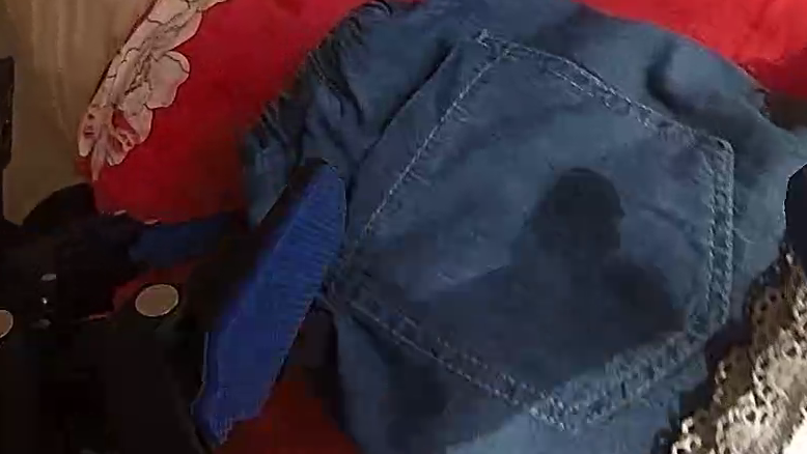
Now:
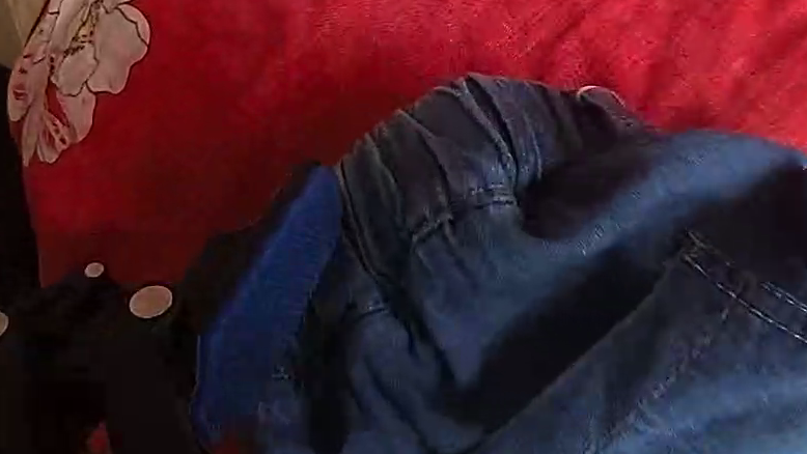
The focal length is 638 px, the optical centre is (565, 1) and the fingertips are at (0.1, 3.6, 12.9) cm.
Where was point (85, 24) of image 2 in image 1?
[139, 73]
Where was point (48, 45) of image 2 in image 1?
[110, 95]
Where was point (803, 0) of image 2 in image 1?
out of view
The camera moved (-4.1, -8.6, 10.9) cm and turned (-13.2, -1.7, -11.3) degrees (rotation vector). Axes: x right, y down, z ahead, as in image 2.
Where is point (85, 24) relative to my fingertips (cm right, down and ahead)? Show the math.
Same point in image 1: (139, 73)
Lens distortion: large, but it mostly cancels out here
Corrected for the turn = (139, 73) rotated by (13.2, 1.7, 11.3) degrees = (168, -157)
Disparity in y = -157 - 24 = -181 px
Pixels from centre = -157 - 1 = -158 px
Depth = (focal length * move down - pixels from centre * move ahead) / disparity = (638 * (-8.6) - (-158) * 10.9) / (-181) = (-5486.8 - (-1722.2)) / (-181) = -3764.6 / (-181) = 20.8 cm
Right of the camera ≈ -19.8 cm
Down from the camera ≈ 0.9 cm
From the fingertips = (right, down, depth) - fingertips = (-19.8, 0.9, 20.8) - (0.1, 3.6, 12.9) = (-19.9, -2.7, 7.9) cm
Between the fingers? no
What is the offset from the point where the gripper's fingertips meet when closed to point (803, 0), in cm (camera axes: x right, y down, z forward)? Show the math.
Same point in image 1: out of view, so can't triangulate
Depth ≈ 16.2 cm
Right of the camera ≈ 6.4 cm
Down from the camera ≈ 0.0 cm
From the fingertips = (right, down, depth) - fingertips = (6.4, 0.0, 16.2) - (0.1, 3.6, 12.9) = (6.3, -3.6, 3.3) cm
Between the fingers? no
